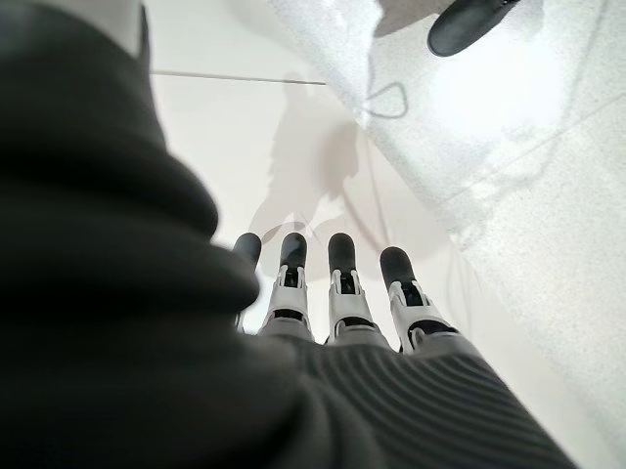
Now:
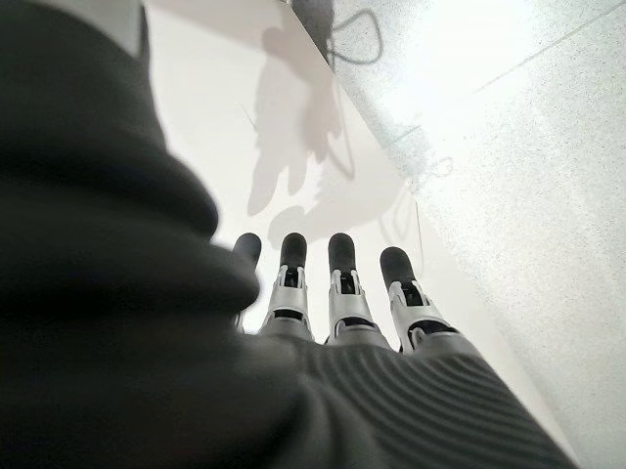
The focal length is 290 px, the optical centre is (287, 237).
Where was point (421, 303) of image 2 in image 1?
on the gripper
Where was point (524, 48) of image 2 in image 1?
[579, 106]
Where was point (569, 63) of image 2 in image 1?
out of view
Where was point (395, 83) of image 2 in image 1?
[438, 147]
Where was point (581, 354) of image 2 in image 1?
out of view
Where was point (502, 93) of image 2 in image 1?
[559, 152]
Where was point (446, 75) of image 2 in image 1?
[494, 137]
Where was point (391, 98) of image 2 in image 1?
[435, 161]
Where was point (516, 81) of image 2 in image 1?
[574, 139]
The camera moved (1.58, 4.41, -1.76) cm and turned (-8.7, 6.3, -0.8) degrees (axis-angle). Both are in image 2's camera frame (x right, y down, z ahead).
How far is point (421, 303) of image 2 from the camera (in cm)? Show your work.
Same point in image 1: it moves with the camera, so can't triangulate
Depth by eye ≈ 10.3 cm
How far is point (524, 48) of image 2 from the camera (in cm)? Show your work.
Same point in image 1: (579, 106)
Lens distortion: too large to triangulate
Depth by eye ≈ 43.6 cm
